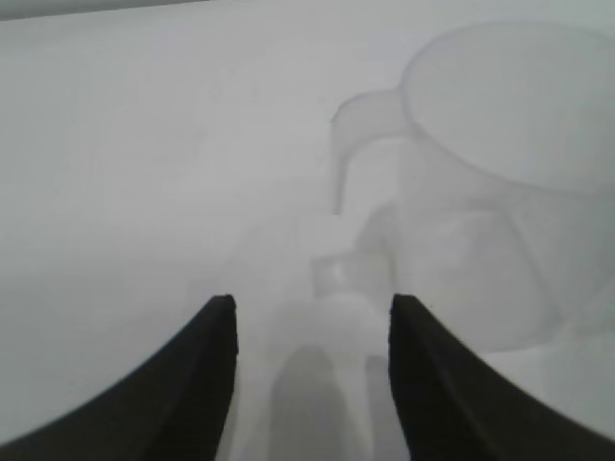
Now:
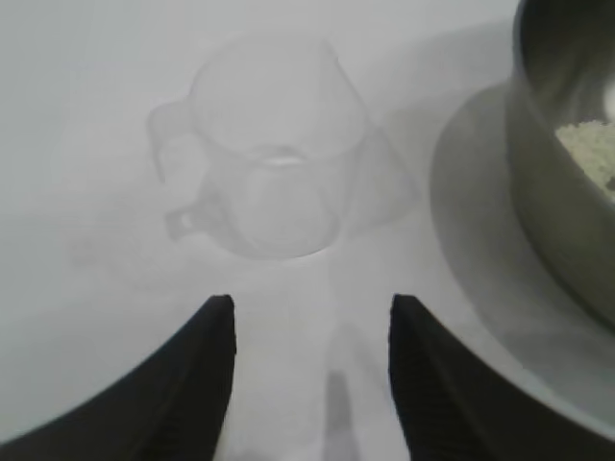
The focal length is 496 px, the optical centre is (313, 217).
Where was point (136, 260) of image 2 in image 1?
[266, 313]
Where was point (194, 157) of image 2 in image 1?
[353, 197]
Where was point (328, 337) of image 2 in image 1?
out of view
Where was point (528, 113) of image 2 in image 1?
out of view
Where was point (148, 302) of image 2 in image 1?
[274, 374]
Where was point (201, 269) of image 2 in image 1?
[349, 342]
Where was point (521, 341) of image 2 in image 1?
out of view
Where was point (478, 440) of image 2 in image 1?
on the gripper
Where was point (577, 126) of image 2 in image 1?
out of view
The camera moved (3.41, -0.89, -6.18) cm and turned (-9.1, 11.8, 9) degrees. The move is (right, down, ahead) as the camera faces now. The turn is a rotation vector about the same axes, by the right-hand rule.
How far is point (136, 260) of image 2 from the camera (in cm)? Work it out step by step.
In image 1: (266, 313)
Lens distortion: small
With the camera's turn undone = (266, 313) rotated by (9.1, -11.8, -9) degrees = (172, 250)
Parallax in x = 172 - 136 = 36 px
Pixels from centre = 172 - 313 = -141 px
Depth = (focal length × move right - pixels from centre × move ahead) / parallax = (496 × 3.41 - (-141) × (-6.18)) / 36 = (1691.36 - 871.38) / 36 = 819.98 / 36 = 22.8 cm
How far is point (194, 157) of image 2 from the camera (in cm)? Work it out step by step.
In image 1: (353, 197)
Lens distortion: small
With the camera's turn undone = (353, 197) rotated by (9.1, -11.8, -9) degrees = (240, 119)
Parallax in x = 240 - 194 = 46 px
Pixels from centre = 240 - 313 = -73 px
Depth = (focal length × move right - pixels from centre × move ahead) / parallax = (496 × 3.41 - (-73) × (-6.18)) / 46 = (1691.36 - 451.14) / 46 = 1240.22 / 46 = 27.0 cm
